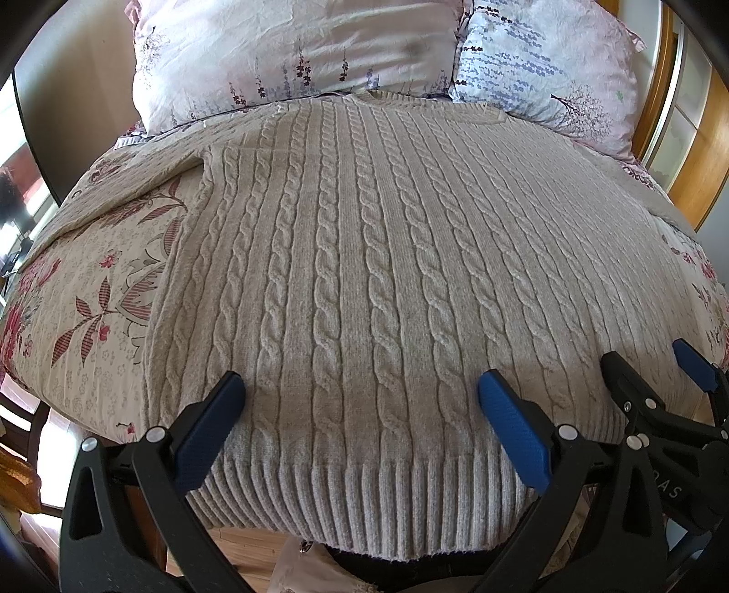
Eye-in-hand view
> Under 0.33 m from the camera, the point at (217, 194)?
yep
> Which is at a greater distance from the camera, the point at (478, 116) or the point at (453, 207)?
the point at (478, 116)
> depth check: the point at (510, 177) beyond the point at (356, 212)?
yep
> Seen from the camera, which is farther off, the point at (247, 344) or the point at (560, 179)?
the point at (560, 179)
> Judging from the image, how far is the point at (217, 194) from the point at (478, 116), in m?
0.338 m
